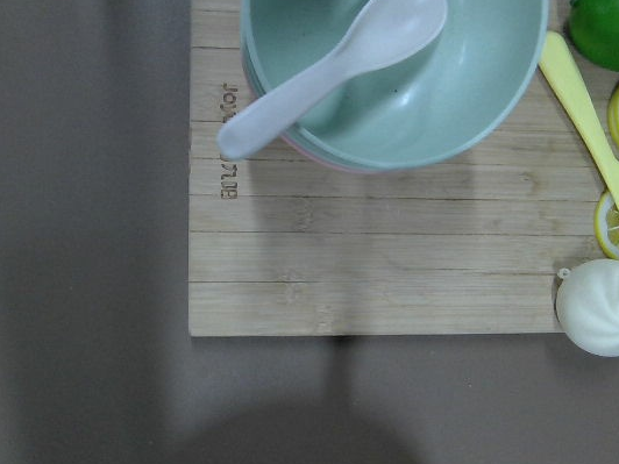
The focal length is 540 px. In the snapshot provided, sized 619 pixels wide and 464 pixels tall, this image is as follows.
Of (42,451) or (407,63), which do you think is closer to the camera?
(407,63)

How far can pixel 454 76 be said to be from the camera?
0.906 feet

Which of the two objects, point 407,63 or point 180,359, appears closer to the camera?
point 407,63

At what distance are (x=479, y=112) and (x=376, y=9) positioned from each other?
72 millimetres

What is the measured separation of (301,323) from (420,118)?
142 mm

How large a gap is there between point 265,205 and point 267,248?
2.6cm

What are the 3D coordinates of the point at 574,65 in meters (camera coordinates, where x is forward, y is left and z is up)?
(0.339, -0.166, 0.104)

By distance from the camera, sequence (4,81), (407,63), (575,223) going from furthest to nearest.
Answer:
(575,223)
(4,81)
(407,63)

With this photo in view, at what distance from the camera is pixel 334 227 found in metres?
0.333

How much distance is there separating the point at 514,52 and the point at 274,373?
0.228m

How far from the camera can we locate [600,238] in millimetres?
348

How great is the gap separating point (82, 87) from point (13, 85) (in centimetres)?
4.1

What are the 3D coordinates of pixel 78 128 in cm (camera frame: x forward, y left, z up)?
(32.7, 14.2, 6.4)

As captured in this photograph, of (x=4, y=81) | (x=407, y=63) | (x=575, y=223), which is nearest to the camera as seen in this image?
(x=407, y=63)

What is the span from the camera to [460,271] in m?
0.342

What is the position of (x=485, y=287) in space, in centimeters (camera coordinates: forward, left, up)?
(34.4, -11.1, -3.5)

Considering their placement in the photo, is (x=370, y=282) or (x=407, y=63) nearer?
(x=407, y=63)

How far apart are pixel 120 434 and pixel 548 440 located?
0.277 metres

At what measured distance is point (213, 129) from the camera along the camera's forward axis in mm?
324

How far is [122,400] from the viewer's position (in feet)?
1.085

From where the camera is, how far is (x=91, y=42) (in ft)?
1.075

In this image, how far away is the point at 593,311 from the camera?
12.56 inches

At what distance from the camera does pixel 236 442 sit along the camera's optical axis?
338 mm
